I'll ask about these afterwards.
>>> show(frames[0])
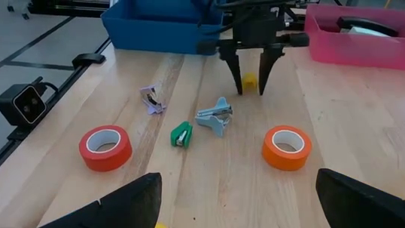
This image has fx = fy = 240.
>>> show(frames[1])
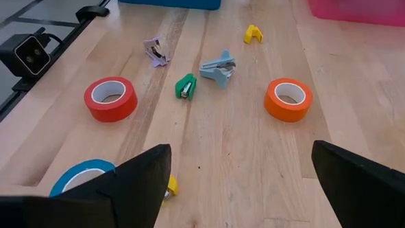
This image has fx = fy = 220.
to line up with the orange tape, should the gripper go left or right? right
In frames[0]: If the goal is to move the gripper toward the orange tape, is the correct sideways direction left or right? right
